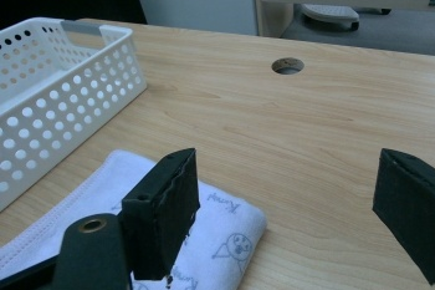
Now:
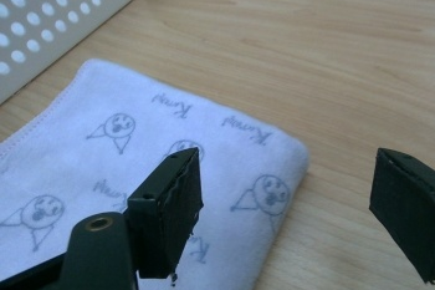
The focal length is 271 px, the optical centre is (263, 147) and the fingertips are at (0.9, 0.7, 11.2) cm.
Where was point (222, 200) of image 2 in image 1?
[206, 252]
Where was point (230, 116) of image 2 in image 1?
[213, 193]
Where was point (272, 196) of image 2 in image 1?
[240, 247]
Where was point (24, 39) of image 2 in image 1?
[62, 131]
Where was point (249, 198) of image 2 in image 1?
[224, 249]
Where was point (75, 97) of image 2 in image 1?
[103, 179]
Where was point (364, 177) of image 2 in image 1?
[307, 231]
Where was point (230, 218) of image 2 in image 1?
[212, 263]
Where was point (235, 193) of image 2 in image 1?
[215, 246]
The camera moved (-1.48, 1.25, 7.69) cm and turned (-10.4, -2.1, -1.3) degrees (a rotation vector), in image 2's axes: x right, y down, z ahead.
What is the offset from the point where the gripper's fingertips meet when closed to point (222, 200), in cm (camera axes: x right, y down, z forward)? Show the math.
Same point in image 1: (206, 252)
Lens distortion: small
Corrected for the turn = (206, 252) rotated by (10.4, 2.1, 1.3) degrees = (217, 197)
Shift in x = 217 - 222 = -5 px, too small to triangulate
Depth by eye: about 12.3 cm
Right of the camera = (x - centre x) * depth / focal length = (222 - 263) * 12.3 / 271 = -1.9 cm
Down from the camera = (y - centre y) * depth / focal length = (200 - 147) * 12.3 / 271 = 2.4 cm
Offset = (right, down, depth) - fingertips = (-1.9, 2.4, 12.3) - (0.9, 0.7, 11.2) = (-2.8, 1.7, 1.1) cm
Would the fingertips close on that exact spot? no
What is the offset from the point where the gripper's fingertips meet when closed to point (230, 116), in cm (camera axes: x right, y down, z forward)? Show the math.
Same point in image 1: (213, 193)
Lens distortion: small
Corrected for the turn = (213, 193) rotated by (10.4, 2.1, 1.3) degrees = (223, 142)
Shift in y = 142 - 116 = 26 px
Pixels from centre = 142 - 147 = -5 px
Depth = (focal length * move down - pixels from centre * move ahead) / shift = (271 * 1.25 - (-5) * 7.69) / 26 = (338.75 - (-38.45)) / 26 = 377.2 / 26 = 14.5 cm
Right of the camera = (x - centre x) * depth / focal length = (230 - 263) * 14.5 / 271 = -1.8 cm
Down from the camera = (y - centre y) * depth / focal length = (116 - 147) * 14.5 / 271 = -1.7 cm
Offset = (right, down, depth) - fingertips = (-1.8, -1.7, 14.5) - (0.9, 0.7, 11.2) = (-2.7, -2.4, 3.3) cm
Would the fingertips close on that exact spot? no
